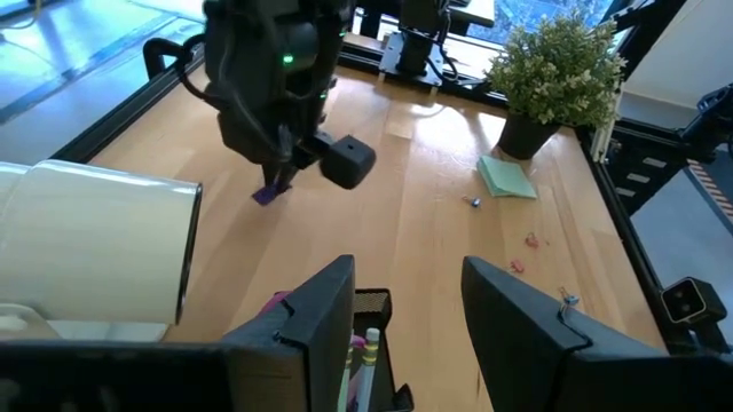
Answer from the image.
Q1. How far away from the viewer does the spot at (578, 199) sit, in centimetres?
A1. 58.3 centimetres

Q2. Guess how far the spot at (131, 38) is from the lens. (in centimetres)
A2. 223.3 centimetres

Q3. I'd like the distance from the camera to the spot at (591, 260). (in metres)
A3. 0.493 metres

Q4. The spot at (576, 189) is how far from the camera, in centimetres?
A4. 60.2 centimetres

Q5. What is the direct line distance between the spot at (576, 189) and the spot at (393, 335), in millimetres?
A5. 424 millimetres

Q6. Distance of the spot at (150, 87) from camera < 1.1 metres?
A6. Yes

